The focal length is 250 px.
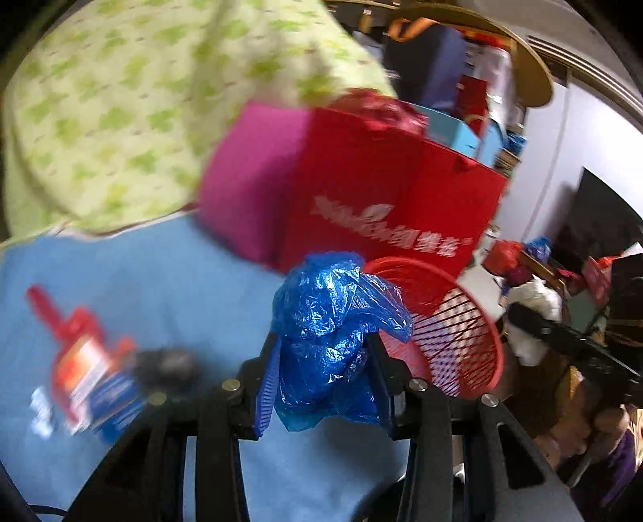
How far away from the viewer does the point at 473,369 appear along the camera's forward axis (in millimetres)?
292

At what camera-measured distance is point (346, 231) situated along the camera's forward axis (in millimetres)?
383

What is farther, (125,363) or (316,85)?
(316,85)

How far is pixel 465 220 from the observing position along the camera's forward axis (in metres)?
0.337

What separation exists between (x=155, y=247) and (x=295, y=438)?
1.684 feet

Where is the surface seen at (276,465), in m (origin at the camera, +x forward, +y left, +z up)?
(0.219, 0.051, -0.220)

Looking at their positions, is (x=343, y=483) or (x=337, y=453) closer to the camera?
(x=343, y=483)

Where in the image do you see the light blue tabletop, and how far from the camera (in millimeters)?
(181, 281), 426 millimeters

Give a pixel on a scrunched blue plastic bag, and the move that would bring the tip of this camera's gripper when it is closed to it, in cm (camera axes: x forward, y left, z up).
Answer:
(330, 329), offset (-2.3, -0.5, 1.1)

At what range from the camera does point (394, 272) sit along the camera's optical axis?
371 mm

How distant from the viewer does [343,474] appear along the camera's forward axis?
225mm

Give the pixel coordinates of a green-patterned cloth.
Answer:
(140, 100)

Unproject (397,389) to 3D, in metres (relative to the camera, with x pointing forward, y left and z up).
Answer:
(0.078, -0.028, -0.041)

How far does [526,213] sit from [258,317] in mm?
2458

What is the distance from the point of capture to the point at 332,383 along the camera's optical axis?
0.337ft

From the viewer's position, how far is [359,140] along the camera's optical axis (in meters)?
0.291

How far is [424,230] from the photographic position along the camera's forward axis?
35.0cm

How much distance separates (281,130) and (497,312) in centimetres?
162.3

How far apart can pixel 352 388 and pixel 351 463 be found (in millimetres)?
225

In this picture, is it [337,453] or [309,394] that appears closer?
[309,394]

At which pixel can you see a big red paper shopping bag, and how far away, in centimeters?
[382, 200], 33.1 centimeters
